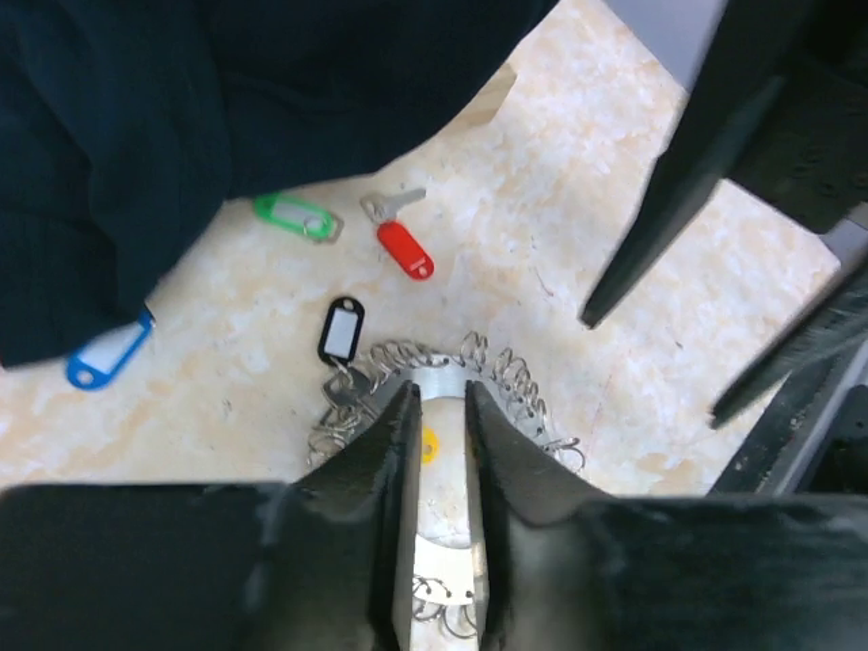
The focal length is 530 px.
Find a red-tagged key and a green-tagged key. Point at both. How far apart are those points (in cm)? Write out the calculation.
Red-tagged key: pixel (393, 236), depth ≈ 35.7 cm
Green-tagged key: pixel (290, 213), depth ≈ 33.5 cm
Gap across the image ≈ 6.4 cm
Depth gap = 35.7 − 33.5 = 2.2 cm
Distance = √(gap across the image² + depth gap²) = √(6.4² + 2.2²) = 6.8 cm
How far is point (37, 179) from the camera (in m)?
0.224
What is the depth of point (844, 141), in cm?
14.9
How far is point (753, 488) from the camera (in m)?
0.402
